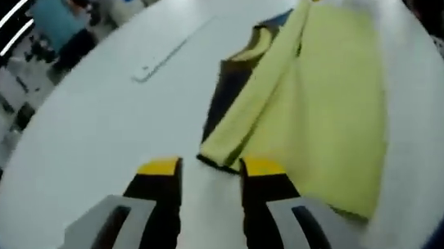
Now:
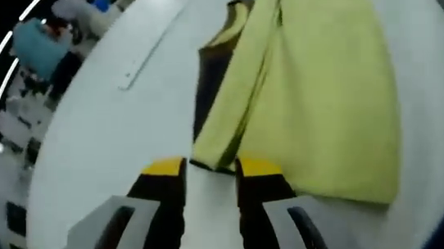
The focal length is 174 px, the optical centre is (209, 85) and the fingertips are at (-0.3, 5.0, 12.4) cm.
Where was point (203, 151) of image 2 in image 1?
[211, 149]
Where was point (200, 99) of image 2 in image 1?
[214, 104]
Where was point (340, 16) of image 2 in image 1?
[352, 58]
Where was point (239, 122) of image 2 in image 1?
[249, 128]
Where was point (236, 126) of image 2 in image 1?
[246, 131]
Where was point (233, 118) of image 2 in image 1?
[244, 124]
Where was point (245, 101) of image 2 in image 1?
[256, 113]
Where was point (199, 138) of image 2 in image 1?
[210, 136]
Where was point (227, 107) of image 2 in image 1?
[239, 115]
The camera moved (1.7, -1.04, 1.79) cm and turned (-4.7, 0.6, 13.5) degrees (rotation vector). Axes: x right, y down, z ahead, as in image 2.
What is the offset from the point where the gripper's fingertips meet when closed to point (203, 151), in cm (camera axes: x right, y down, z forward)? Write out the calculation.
In image 1: (211, 149)
Lens distortion: small
Corrected for the turn = (211, 149) rotated by (4.7, -0.6, -13.5) degrees = (222, 131)
Disparity in y = 131 - 151 = -20 px
Pixels from centre = 131 - 85 = 46 px
Depth = (focal length × move down - pixels from centre × move ahead) / disparity = (174 × (-1.04) - 46 × 1.79) / (-20) = (-180.96 - 82.34) / (-20) = -263.3 / (-20) = 13.2 cm
Right of the camera ≈ -0.5 cm
Down from the camera ≈ 5.2 cm
Offset = (right, down, depth) - fingertips = (-0.5, 5.2, 13.2) - (-0.3, 5.0, 12.4) = (-0.2, 0.2, 0.8) cm
Is that point where the fingertips would close? maybe
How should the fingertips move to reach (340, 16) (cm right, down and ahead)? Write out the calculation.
In image 1: (352, 58)
Lens distortion: too large to triangulate
Depth ≈ 15.1 cm
Right of the camera ≈ 15.5 cm
Down from the camera ≈ -8.1 cm
Offset = (right, down, depth) - fingertips = (15.5, -8.1, 15.1) - (-0.3, 5.0, 12.4) = (15.8, -13.1, 2.7) cm
Is that point where the fingertips would close? no
